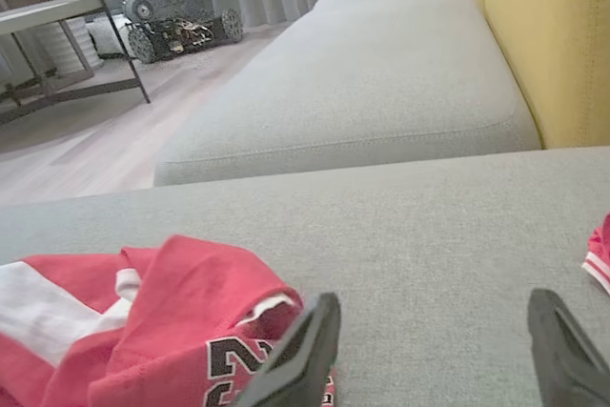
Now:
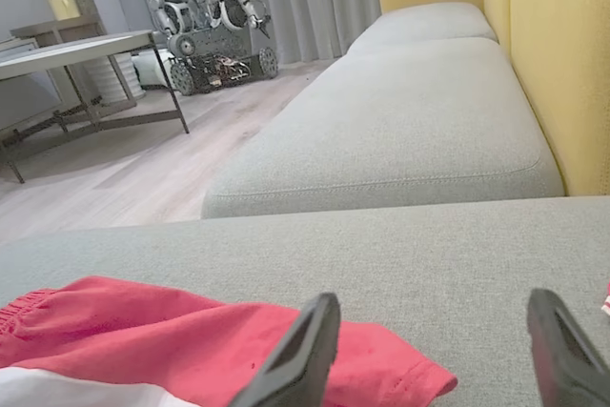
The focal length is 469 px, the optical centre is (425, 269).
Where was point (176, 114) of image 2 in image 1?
[135, 83]
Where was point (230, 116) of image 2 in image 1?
[193, 83]
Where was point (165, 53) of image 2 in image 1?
[121, 19]
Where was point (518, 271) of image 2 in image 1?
[490, 229]
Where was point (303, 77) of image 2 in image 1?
[268, 39]
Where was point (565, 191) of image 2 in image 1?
[542, 143]
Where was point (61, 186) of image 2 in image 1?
[16, 163]
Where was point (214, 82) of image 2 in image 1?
[176, 48]
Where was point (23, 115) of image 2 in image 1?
out of view
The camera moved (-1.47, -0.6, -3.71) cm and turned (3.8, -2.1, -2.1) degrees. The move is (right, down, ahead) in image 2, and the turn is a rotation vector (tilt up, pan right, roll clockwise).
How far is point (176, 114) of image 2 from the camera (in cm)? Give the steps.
Same point in image 1: (135, 83)
Lens distortion: small
With the camera's turn undone = (135, 83) rotated by (-3.8, 2.1, 2.1) degrees = (171, 112)
Parallax in x = 171 - 176 = -5 px, too small to triangulate
Depth by eye ≈ 231.5 cm
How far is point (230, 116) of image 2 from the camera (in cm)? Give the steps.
Same point in image 1: (193, 83)
Lens distortion: small
With the camera's turn undone = (193, 83) rotated by (-3.8, 2.1, 2.1) degrees = (225, 113)
Parallax in x = 225 - 230 = -5 px, too small to triangulate
Depth by eye ≈ 248.5 cm
